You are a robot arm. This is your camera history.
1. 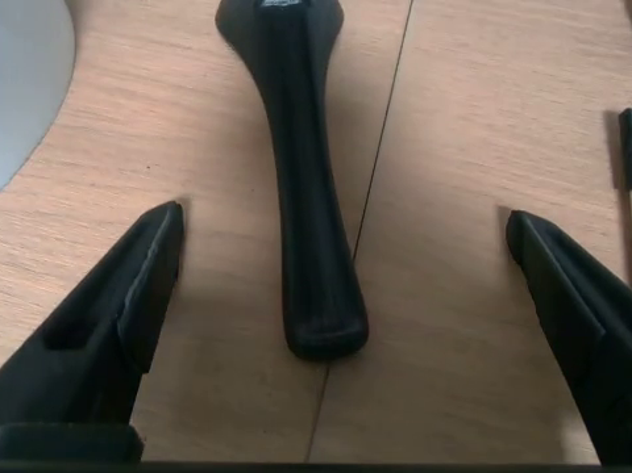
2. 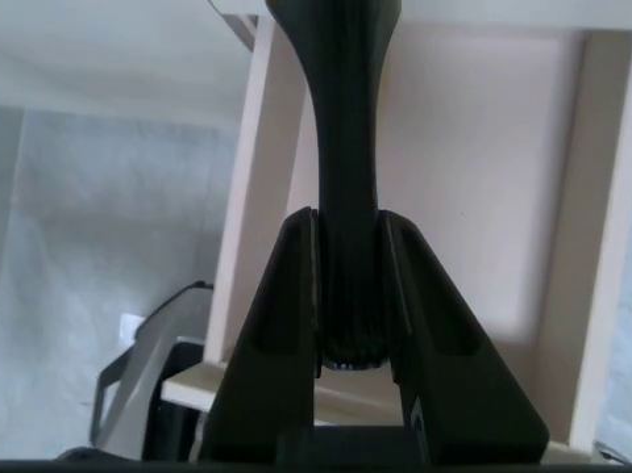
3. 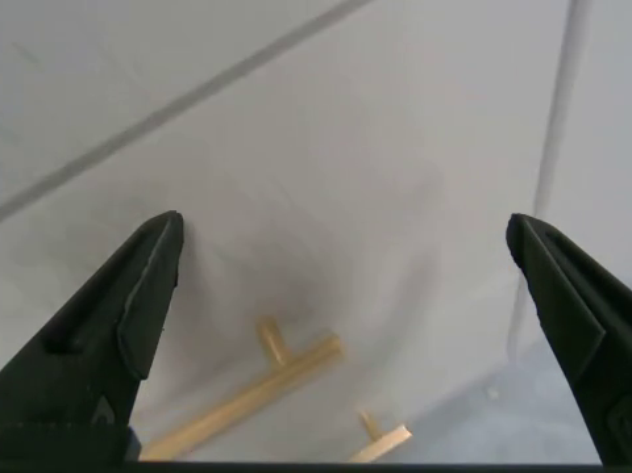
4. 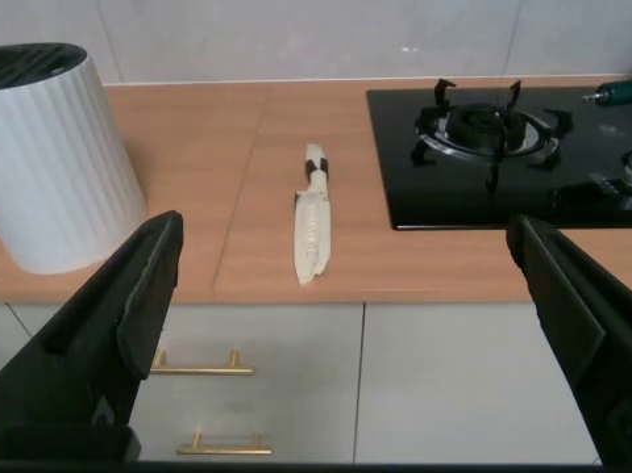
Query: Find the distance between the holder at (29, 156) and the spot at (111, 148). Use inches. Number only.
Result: 3.2
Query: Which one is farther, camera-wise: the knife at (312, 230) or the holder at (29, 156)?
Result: knife
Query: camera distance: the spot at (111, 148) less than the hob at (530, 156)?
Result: Yes
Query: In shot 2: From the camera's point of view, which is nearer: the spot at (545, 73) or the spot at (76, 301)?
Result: spot at (545, 73)
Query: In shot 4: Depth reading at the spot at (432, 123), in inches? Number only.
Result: 28.6
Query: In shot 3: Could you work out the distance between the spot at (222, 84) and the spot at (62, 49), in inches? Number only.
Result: 1.9
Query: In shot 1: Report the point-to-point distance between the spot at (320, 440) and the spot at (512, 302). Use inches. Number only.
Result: 3.0
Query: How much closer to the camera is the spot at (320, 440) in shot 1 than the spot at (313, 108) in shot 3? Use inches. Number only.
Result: 1.4
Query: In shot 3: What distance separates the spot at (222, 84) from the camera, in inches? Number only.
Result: 5.8
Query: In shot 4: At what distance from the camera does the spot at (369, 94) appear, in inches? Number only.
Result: 33.0
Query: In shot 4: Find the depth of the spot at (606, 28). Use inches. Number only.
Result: 34.2
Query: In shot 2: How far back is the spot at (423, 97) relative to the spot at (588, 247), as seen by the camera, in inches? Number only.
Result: 6.0
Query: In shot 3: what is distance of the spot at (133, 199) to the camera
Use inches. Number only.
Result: 6.1
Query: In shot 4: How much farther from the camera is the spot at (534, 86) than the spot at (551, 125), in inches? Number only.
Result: 5.8
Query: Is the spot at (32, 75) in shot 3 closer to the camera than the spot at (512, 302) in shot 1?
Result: Yes
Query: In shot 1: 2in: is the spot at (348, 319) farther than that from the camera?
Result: Yes
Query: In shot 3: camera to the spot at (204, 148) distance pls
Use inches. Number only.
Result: 6.1
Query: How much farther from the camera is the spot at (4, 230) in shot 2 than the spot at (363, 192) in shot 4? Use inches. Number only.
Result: 22.2
